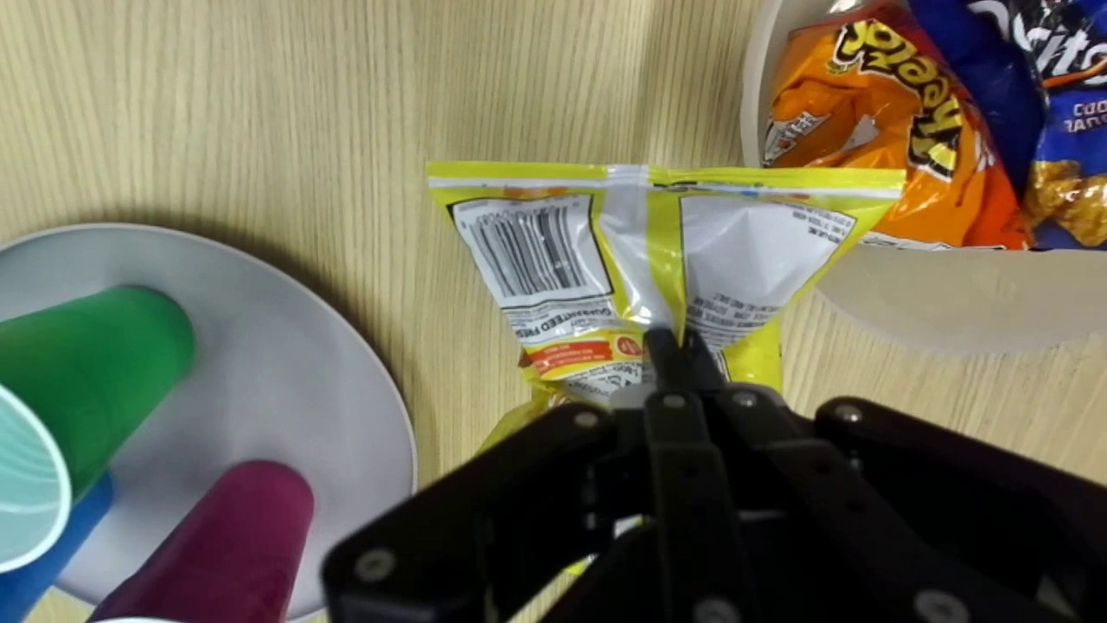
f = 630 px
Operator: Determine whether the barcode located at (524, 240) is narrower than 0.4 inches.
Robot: No.
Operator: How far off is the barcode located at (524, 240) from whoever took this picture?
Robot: 6.3 inches.
